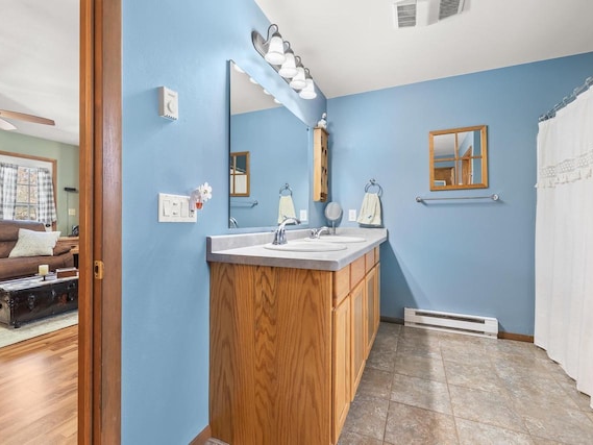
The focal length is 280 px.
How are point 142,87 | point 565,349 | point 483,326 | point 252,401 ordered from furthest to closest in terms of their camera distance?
point 483,326 → point 565,349 → point 252,401 → point 142,87

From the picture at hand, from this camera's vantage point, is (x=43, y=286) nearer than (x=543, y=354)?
No

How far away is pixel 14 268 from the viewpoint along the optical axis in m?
3.51

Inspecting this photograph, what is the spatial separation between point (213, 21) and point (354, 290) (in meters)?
1.48

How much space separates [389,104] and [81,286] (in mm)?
2808

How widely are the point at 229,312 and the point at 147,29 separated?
1158mm

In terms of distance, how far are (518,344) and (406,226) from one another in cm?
127

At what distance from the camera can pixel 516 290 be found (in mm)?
2378

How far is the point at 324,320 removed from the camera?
43.7 inches

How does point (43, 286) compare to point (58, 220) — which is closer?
point (43, 286)

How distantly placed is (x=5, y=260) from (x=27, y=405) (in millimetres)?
3094

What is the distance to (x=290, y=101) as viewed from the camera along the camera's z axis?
218 cm

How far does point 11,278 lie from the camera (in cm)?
349

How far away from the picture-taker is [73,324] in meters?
2.64

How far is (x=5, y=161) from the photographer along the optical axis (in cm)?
441

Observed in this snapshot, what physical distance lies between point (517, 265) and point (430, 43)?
1904 millimetres

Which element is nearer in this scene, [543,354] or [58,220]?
[543,354]

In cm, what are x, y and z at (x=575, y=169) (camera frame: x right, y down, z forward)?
(176, -34, 179)

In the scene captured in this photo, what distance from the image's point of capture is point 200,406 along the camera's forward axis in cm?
127

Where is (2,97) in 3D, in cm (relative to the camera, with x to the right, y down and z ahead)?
(-336, -143, 323)

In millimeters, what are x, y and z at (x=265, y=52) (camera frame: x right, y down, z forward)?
(-195, -1053, 1753)

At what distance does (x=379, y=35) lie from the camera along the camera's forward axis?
1.98 meters

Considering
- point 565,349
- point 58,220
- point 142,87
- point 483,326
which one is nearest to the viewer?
point 142,87
